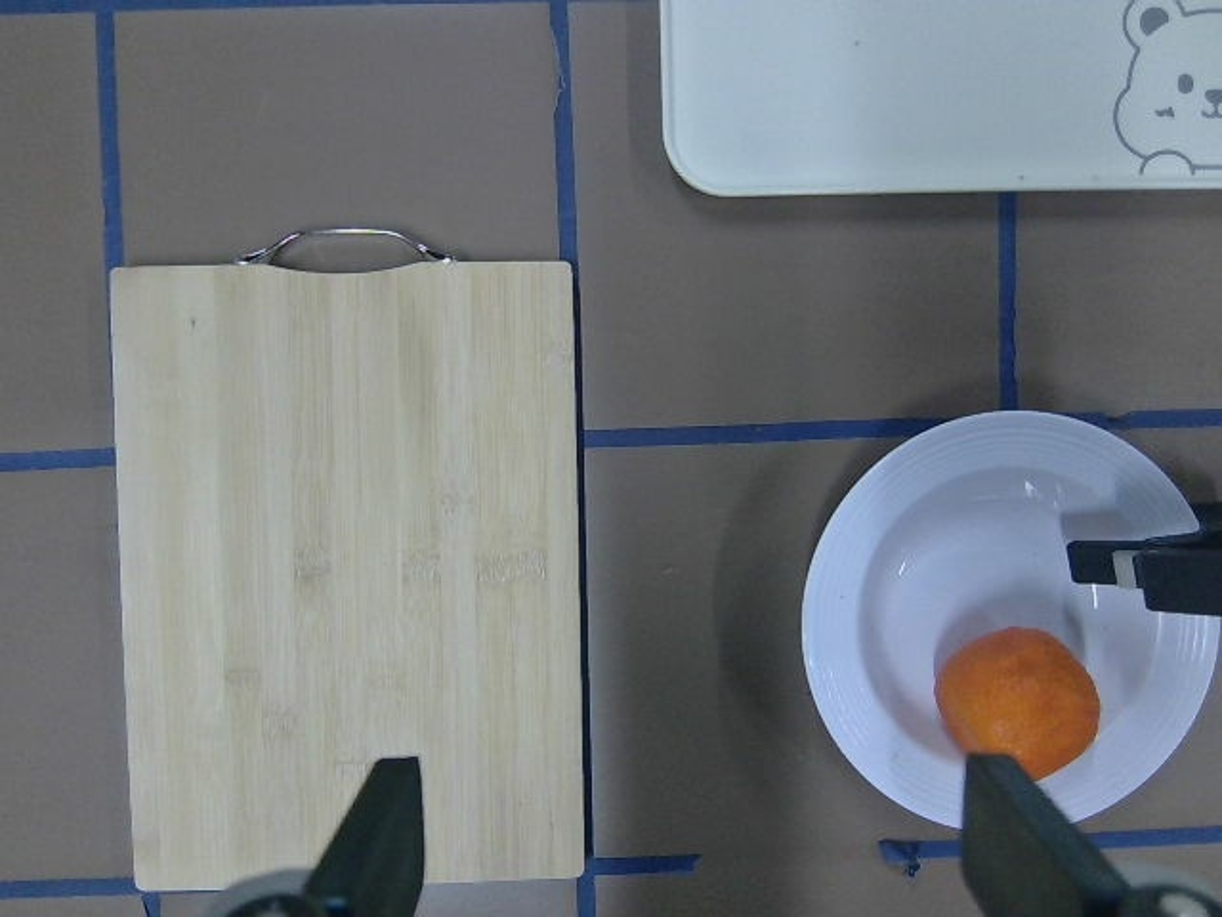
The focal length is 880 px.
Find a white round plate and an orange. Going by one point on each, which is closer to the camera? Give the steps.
White round plate: at (940, 553), depth ≈ 48.5 cm
Orange: at (1016, 696), depth ≈ 42.9 cm
Depths: 42.9 < 48.5
Closer to the camera: orange
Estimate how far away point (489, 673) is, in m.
0.474
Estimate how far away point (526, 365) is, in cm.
46.8
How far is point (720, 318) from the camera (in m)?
0.477
